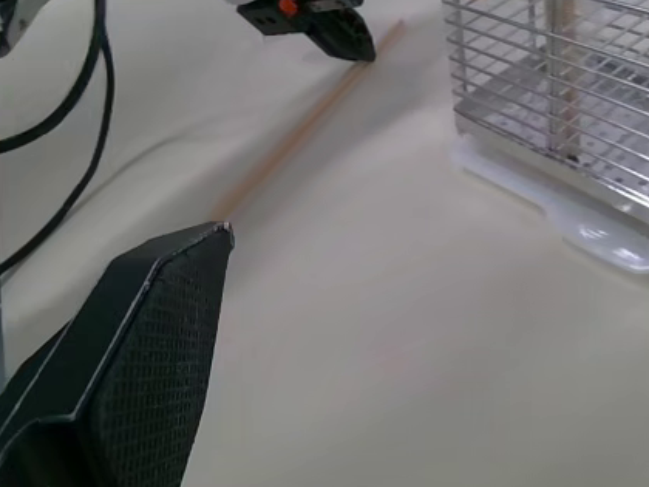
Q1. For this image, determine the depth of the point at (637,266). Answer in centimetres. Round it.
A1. The depth is 25 centimetres.

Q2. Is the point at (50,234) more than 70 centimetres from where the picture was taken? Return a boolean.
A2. false

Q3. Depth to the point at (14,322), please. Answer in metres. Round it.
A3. About 0.31 metres.

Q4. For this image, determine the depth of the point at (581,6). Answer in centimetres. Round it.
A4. Maybe 22 centimetres.

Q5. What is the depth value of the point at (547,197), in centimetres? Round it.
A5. Estimated at 29 centimetres.

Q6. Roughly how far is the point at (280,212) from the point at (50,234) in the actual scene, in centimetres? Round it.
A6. Around 14 centimetres, point to point.

